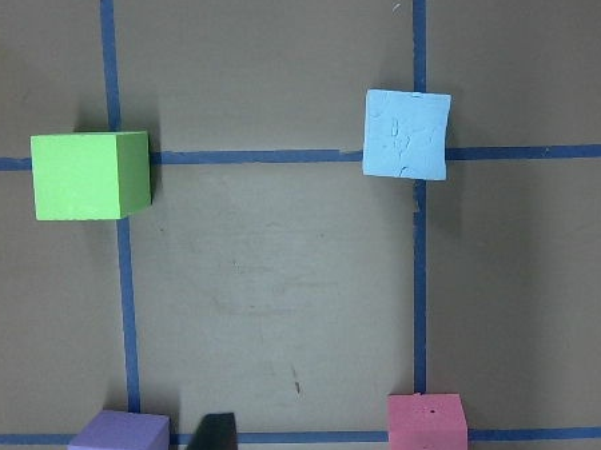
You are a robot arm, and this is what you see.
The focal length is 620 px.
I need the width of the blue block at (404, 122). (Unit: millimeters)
Close to 55 millimeters.
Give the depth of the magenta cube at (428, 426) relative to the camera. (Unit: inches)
Its depth is about 18.5 inches.
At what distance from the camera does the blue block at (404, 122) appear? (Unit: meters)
About 0.431 meters from the camera.
